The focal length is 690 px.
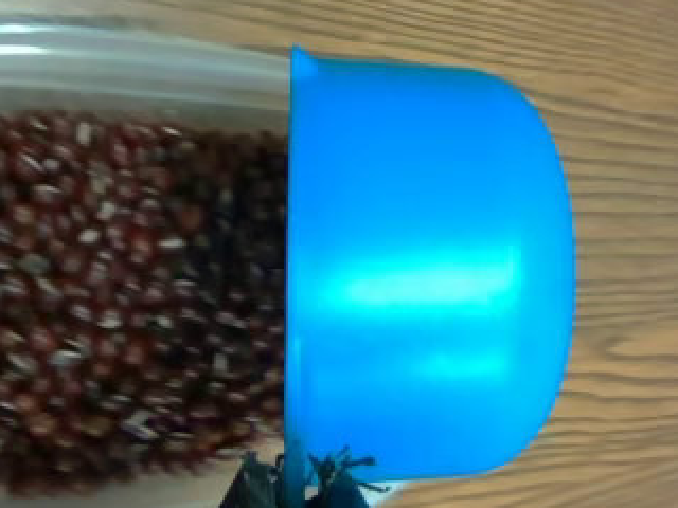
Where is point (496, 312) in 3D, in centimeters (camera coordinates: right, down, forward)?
(2.3, 0.8, 10.0)

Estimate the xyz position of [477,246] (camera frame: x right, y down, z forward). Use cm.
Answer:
(2.0, -0.1, 10.0)

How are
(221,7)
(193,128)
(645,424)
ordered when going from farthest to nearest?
(645,424) → (221,7) → (193,128)

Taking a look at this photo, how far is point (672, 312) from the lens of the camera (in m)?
0.373

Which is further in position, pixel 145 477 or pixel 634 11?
pixel 634 11

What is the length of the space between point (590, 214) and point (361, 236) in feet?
0.862

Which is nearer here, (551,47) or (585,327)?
(551,47)

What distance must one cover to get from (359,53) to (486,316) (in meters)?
0.179

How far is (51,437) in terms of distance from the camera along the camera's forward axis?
15.7 centimetres

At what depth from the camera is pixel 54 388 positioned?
15.6 cm

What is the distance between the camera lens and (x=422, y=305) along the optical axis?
0.097m

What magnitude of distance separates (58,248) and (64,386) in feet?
0.106

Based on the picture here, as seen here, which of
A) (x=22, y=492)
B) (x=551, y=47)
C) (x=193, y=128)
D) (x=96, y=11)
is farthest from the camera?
(x=551, y=47)

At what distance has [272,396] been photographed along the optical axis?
0.622 ft

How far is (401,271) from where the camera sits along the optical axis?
9.7 cm

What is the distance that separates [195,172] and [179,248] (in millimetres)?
21

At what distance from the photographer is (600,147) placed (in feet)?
1.088

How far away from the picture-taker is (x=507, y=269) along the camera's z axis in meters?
0.100

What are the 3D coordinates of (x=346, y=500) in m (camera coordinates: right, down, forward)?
(0.001, 0.029, 0.080)

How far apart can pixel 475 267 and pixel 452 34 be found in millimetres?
203

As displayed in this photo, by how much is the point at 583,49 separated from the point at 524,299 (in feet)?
0.842

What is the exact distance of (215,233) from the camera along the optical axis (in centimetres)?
18.2

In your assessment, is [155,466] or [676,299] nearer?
[155,466]
